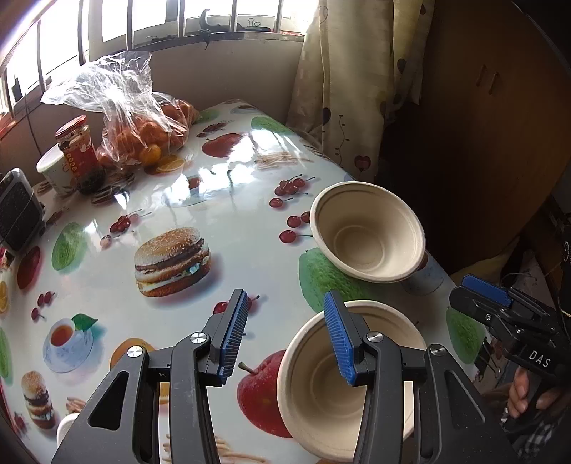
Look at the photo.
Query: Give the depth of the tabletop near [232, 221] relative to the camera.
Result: 10.5 inches.
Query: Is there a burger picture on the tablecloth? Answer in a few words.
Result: Yes, there is.
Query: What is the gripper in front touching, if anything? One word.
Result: Bowl
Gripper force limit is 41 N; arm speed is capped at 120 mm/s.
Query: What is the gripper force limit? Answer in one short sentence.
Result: The gripper force limit is 41 N.
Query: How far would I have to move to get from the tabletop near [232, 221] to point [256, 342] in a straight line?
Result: 5.8 inches.
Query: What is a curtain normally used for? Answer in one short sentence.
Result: It is used to cover a window and block light.
